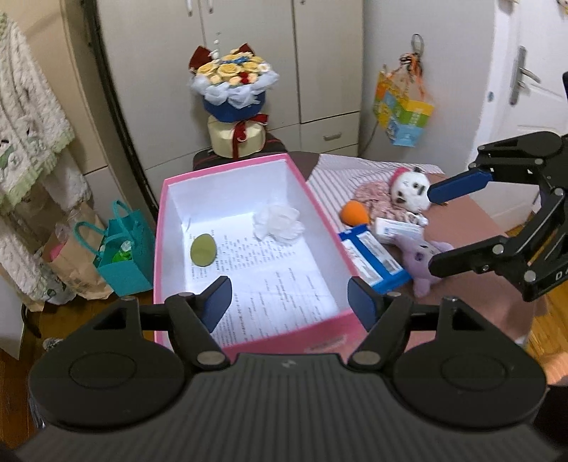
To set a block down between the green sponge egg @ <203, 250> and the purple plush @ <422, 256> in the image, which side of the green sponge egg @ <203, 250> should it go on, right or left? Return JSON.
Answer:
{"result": "right"}
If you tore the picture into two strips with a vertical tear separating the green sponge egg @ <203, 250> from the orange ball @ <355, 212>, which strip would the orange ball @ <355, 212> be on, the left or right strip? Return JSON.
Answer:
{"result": "right"}
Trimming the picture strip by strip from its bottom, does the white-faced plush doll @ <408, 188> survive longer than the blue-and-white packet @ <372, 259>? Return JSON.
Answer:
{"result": "yes"}
